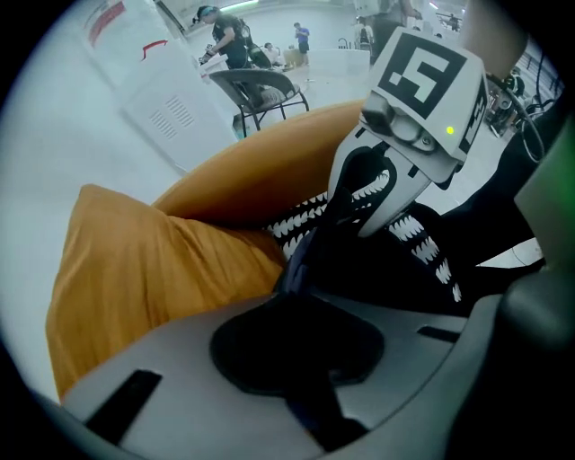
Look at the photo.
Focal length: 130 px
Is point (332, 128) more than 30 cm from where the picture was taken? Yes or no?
no
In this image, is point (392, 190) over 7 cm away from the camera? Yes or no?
yes
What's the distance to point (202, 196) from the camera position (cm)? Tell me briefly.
18.9 cm from the camera.
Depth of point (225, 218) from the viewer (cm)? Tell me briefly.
Looks like 22.8 cm.
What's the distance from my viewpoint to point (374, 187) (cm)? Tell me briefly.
27.6 cm.
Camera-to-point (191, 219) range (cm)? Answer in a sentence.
It's 19.0 cm away.
